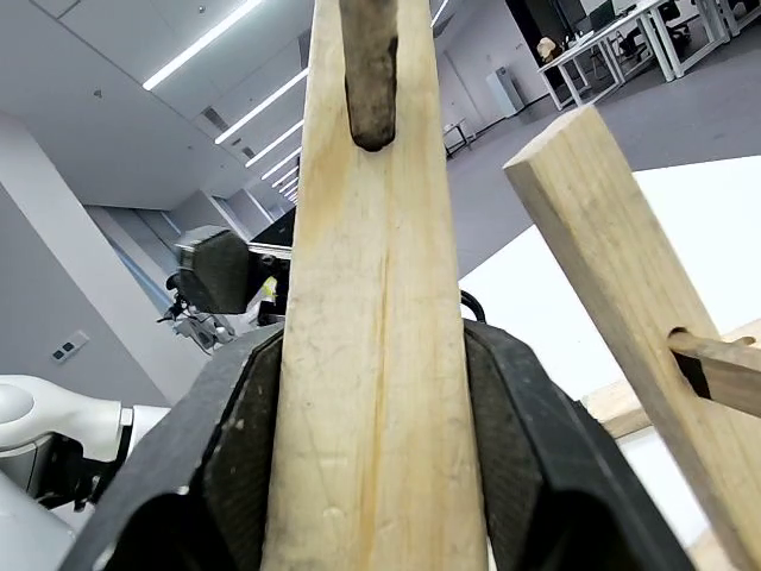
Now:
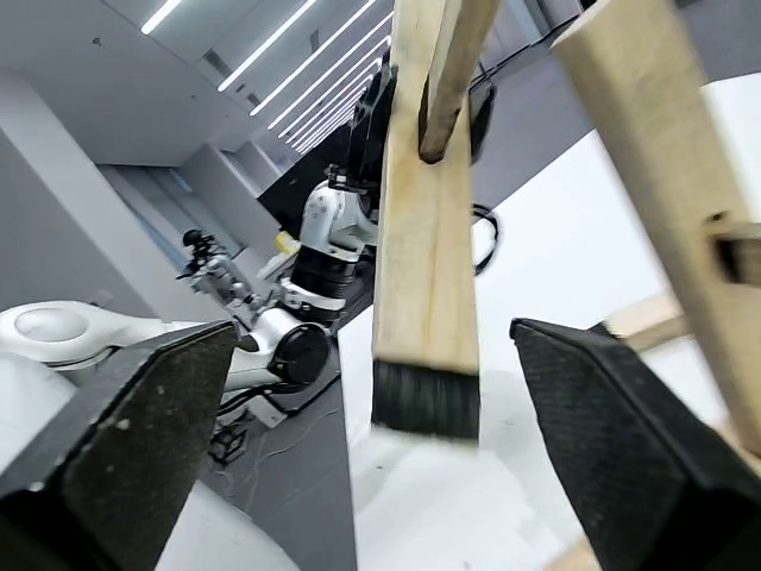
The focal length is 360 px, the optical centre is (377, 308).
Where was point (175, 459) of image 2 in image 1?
on the gripper
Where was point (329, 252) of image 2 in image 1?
hidden
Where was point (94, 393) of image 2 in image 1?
on the gripper
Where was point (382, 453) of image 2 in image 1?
hidden
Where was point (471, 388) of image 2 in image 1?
moved
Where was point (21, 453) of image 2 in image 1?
on the gripper
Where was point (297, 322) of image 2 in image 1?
hidden
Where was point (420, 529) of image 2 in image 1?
out of view
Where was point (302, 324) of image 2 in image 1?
hidden
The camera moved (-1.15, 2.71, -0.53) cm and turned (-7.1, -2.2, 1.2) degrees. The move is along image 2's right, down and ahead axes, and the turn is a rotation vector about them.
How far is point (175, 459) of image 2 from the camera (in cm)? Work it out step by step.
Match in image 1: it moves with the camera, so can't triangulate
Depth ≈ 7.2 cm
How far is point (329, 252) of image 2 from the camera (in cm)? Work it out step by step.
Match in image 1: hidden, so can't triangulate
Depth ≈ 34.1 cm
